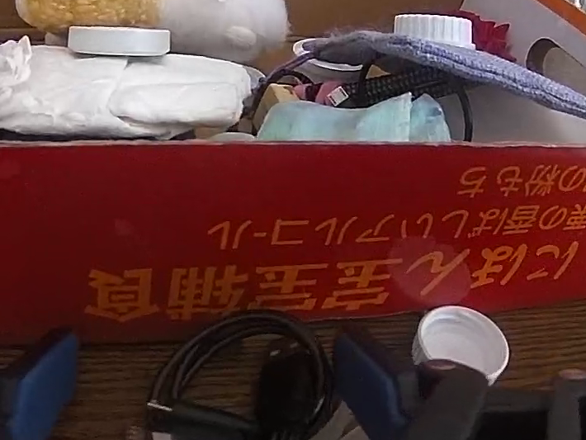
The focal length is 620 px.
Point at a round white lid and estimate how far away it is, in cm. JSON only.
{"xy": [120, 41], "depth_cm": 22.5}
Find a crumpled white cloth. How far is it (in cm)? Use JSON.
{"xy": [103, 95], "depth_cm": 19.2}
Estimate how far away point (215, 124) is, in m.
0.19
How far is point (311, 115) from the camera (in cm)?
17.8
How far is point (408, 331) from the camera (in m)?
0.18
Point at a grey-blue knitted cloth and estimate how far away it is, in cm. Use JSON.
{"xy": [458, 66], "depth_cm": 17.7}
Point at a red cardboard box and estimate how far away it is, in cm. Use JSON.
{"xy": [235, 248], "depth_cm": 15.0}
